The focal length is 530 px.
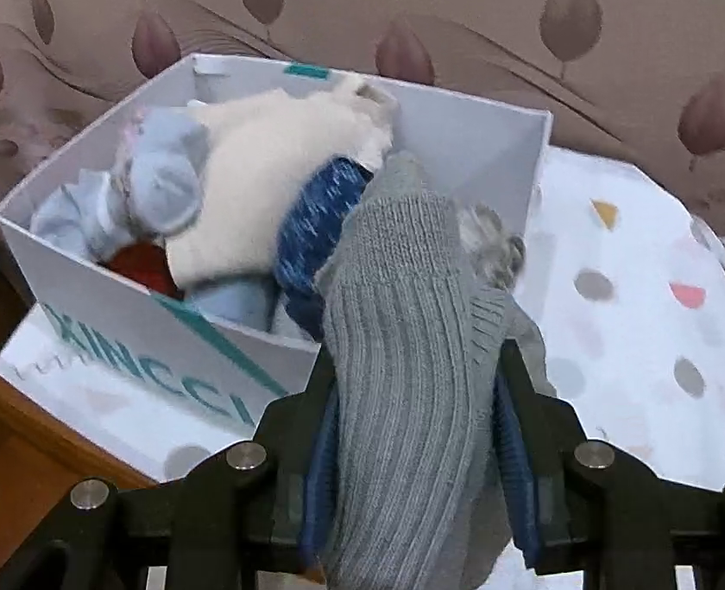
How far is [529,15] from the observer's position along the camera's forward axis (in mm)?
386

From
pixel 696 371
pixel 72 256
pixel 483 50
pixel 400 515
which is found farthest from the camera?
pixel 483 50

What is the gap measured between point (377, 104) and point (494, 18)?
0.475ft

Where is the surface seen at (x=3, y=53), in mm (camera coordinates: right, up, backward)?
(-489, 290, -532)

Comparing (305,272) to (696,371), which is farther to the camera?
(696,371)

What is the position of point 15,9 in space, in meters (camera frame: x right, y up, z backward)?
(-0.445, 0.326, -0.486)

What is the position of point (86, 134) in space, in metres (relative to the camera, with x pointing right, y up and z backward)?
(-0.191, 0.101, -0.316)

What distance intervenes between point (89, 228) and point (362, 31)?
1.030 ft

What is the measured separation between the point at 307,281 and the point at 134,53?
0.45m

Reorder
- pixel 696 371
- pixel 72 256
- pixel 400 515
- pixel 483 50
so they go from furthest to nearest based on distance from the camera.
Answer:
pixel 483 50, pixel 696 371, pixel 72 256, pixel 400 515

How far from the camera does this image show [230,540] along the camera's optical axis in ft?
0.21

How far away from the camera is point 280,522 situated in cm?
7.3

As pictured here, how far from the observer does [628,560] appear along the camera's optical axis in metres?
0.06

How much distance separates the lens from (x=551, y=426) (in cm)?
8.5

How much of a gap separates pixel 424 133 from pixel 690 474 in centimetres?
30.0

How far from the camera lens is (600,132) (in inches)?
17.92

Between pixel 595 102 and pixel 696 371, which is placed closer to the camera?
pixel 696 371

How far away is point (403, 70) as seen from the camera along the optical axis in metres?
0.47

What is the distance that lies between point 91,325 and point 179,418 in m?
0.08

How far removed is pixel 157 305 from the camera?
0.23 meters

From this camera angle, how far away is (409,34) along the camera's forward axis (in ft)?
1.44

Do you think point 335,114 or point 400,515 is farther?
point 335,114

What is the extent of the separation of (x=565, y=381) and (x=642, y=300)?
0.10 metres
